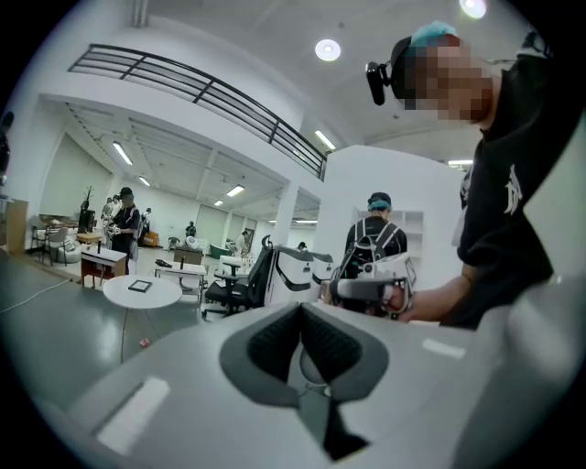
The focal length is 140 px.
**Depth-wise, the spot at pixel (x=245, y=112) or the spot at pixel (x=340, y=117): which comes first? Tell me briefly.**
Pretty sure it's the spot at pixel (x=245, y=112).

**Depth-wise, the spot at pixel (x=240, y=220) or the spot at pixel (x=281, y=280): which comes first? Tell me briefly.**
Pretty sure it's the spot at pixel (x=281, y=280).

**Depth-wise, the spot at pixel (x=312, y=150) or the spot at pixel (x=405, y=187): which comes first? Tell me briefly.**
Pretty sure it's the spot at pixel (x=405, y=187).

